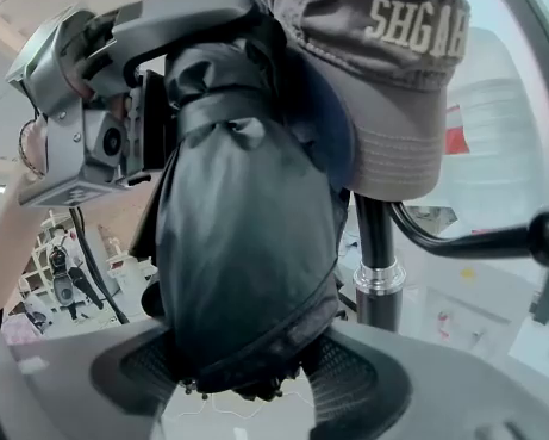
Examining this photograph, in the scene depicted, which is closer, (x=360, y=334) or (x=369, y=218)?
(x=360, y=334)

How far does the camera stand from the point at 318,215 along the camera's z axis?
8.5cm

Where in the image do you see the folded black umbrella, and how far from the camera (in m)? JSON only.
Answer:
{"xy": [243, 237], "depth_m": 0.071}

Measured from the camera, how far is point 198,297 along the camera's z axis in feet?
0.225

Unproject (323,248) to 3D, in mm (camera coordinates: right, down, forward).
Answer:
(23, 13, 84)

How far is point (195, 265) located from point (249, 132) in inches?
2.64

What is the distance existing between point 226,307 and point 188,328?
23mm

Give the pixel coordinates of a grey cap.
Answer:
(380, 56)

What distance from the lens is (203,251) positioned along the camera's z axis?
0.230 ft

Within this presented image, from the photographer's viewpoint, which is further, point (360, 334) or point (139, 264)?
point (139, 264)

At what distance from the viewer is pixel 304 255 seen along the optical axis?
7.9 cm

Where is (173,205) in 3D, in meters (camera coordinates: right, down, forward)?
(-0.047, -0.007, 0.075)

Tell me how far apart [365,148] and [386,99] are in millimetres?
30

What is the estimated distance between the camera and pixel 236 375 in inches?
2.65

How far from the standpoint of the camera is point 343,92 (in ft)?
0.275

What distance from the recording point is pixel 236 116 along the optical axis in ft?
0.267

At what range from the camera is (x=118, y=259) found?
2286 millimetres

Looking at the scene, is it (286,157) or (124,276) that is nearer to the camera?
(286,157)

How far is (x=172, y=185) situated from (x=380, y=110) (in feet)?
0.380
